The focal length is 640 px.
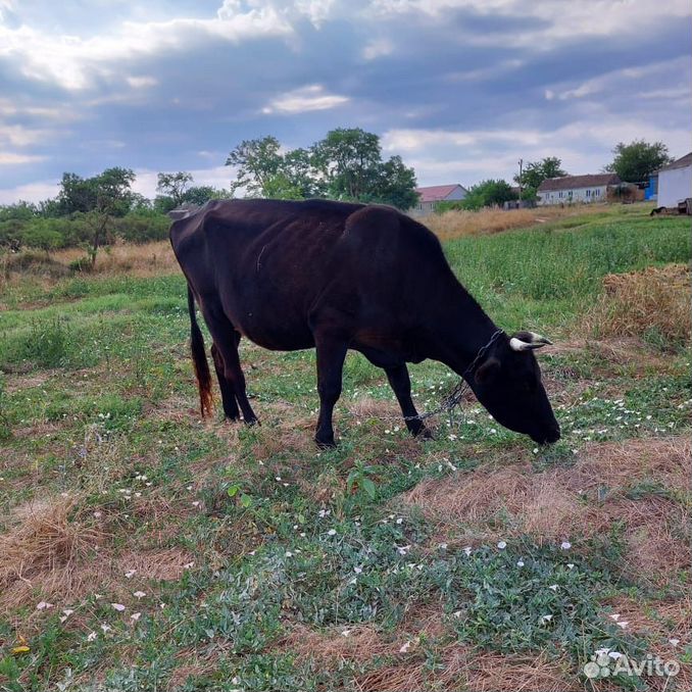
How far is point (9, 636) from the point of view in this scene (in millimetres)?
3186

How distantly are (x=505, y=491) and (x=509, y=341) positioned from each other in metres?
1.18

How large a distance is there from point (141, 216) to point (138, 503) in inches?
1166

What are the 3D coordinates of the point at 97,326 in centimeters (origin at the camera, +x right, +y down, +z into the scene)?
(-436, -35, 1118)

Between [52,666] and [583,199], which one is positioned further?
[583,199]

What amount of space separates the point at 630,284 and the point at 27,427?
760 centimetres

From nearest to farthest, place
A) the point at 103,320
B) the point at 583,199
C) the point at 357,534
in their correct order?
the point at 357,534 → the point at 103,320 → the point at 583,199

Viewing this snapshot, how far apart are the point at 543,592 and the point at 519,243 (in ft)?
56.5

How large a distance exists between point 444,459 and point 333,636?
204 centimetres

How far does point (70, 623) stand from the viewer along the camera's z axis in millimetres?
3283

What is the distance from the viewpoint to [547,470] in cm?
445

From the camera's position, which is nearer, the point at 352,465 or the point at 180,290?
the point at 352,465

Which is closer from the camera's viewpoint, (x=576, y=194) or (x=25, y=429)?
(x=25, y=429)

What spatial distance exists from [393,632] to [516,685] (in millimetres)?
595

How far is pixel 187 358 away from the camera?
29.8 ft

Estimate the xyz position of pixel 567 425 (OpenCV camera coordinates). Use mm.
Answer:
(1868, 666, 5359)

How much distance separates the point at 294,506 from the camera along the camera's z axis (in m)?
4.22

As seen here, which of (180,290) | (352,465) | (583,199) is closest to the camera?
(352,465)

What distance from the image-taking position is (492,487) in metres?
4.22

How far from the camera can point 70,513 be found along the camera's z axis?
4.19 m

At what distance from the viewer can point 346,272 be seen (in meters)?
5.06

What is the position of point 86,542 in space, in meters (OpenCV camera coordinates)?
(-1.62, 1.22, 3.96)

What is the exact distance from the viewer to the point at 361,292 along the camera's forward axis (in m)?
5.01
